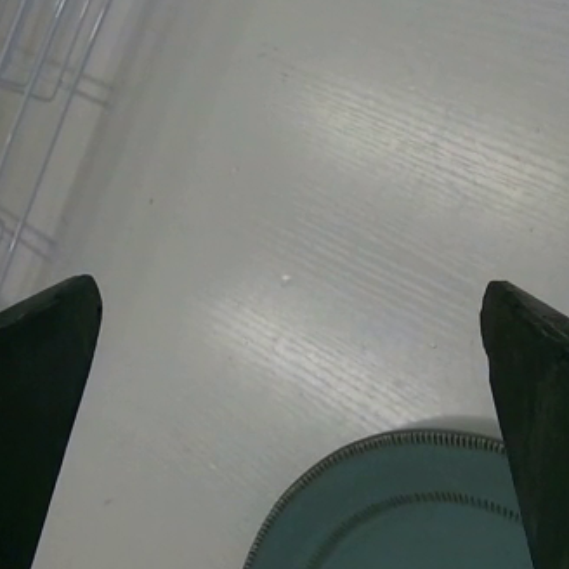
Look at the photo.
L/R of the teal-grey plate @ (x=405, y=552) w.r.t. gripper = right
